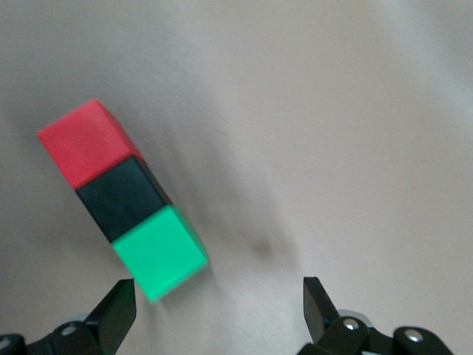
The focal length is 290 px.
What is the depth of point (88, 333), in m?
0.102
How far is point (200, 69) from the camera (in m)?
0.195
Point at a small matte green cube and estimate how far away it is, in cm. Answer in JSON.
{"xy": [161, 251], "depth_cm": 14.2}
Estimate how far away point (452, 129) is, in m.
0.212
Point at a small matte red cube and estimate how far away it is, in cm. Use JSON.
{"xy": [86, 142], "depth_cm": 14.4}
